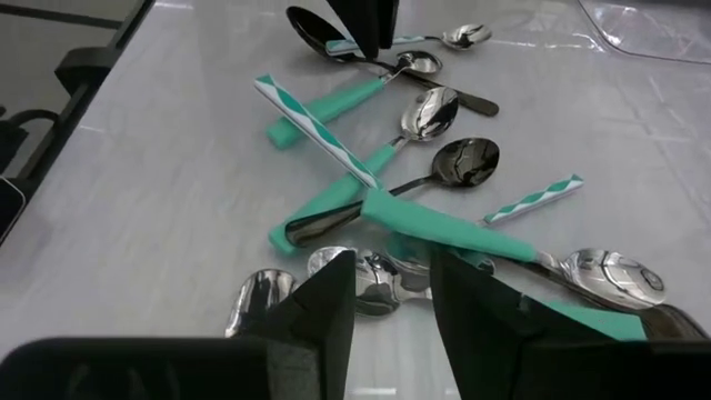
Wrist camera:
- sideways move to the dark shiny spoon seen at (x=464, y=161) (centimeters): 7 to the right
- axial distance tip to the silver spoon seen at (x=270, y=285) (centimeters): 6
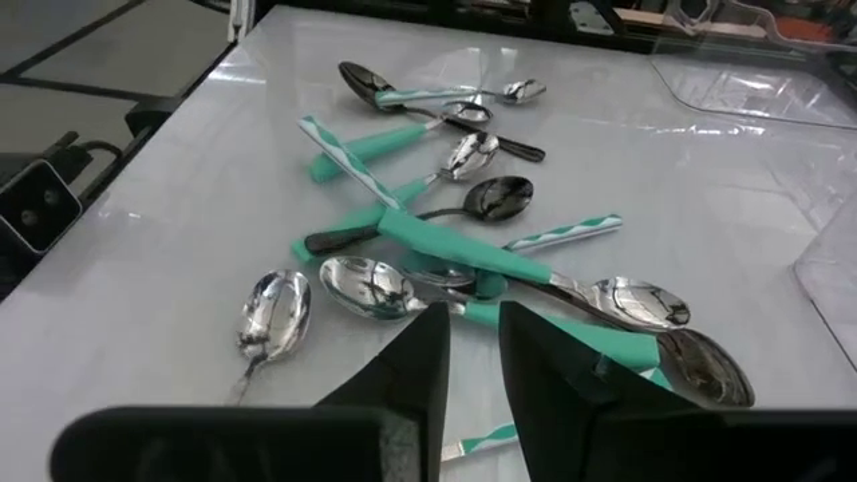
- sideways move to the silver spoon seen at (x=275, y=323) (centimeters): 9 to the left
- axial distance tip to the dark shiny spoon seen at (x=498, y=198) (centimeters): 21
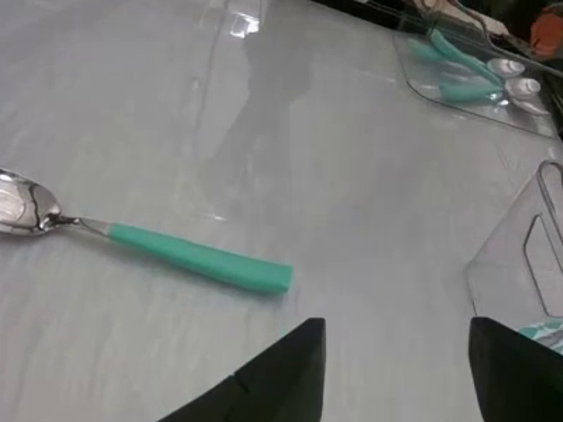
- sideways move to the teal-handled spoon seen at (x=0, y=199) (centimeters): 20 to the left
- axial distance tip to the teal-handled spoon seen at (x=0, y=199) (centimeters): 14
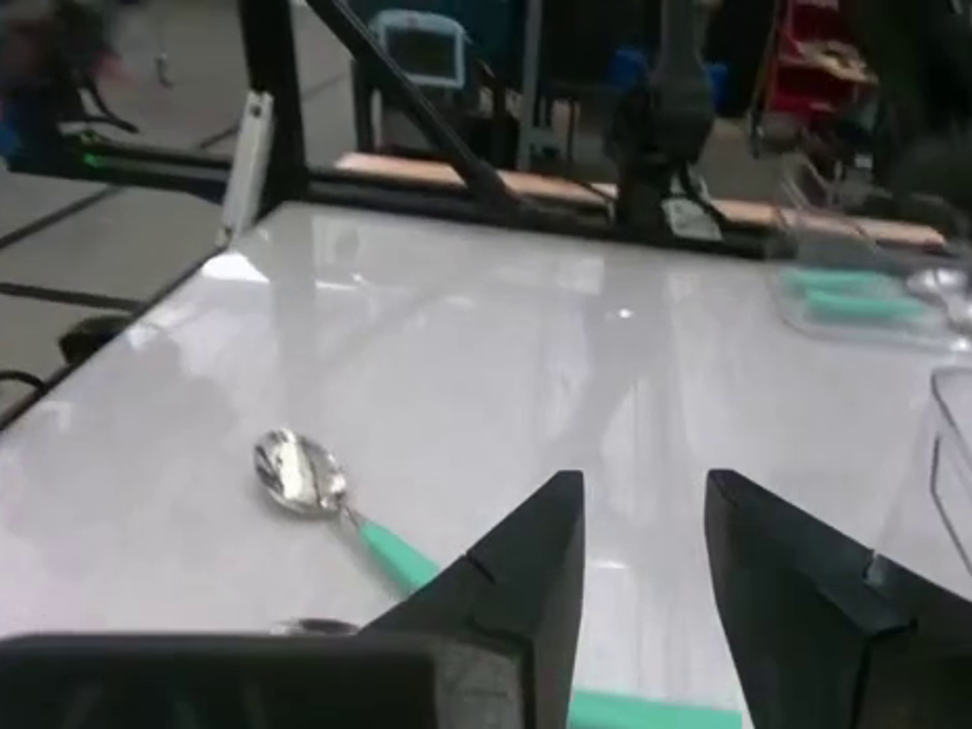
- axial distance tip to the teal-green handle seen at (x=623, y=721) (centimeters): 10
